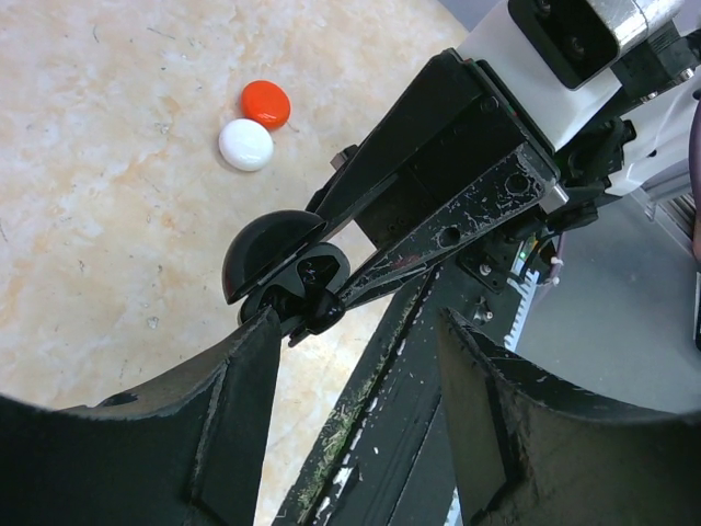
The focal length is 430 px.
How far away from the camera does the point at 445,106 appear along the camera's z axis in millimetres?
161

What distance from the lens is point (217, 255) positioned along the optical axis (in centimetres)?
36.5

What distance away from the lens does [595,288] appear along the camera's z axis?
58.8 cm

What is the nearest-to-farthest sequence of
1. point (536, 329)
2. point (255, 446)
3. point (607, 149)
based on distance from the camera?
point (255, 446), point (607, 149), point (536, 329)

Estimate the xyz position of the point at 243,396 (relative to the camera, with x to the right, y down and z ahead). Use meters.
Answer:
(-0.027, 0.032, 0.102)

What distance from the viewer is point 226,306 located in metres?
0.357

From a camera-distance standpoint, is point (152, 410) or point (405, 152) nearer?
point (152, 410)

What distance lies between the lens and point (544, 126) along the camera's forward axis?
0.169 m

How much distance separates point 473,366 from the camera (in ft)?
0.319

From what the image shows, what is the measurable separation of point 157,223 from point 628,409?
35.5 cm

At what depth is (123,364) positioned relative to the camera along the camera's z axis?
1.018 ft

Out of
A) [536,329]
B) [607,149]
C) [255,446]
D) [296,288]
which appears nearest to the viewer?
[255,446]

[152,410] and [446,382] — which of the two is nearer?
[152,410]

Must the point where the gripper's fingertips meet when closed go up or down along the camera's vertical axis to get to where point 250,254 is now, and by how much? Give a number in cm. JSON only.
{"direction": "up", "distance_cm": 2.2}

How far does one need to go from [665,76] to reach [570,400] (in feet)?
0.373

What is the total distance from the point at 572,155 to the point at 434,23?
42.7 cm

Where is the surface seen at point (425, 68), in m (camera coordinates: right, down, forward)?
(0.026, -0.073, 0.160)

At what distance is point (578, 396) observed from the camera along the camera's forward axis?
0.251 ft

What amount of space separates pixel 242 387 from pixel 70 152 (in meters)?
0.327

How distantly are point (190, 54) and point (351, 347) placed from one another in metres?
0.319

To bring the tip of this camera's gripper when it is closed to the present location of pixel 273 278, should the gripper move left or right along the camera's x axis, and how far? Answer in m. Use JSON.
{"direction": "left", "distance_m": 0.031}

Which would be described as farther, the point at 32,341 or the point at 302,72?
the point at 302,72

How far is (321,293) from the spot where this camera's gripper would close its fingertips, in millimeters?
23

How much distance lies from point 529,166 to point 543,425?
0.383ft

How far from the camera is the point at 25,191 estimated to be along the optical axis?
0.312 metres

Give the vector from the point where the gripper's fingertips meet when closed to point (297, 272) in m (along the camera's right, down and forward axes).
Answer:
(-0.023, -0.016, 0.012)

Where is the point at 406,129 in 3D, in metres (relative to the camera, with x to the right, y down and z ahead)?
(0.020, -0.052, 0.167)
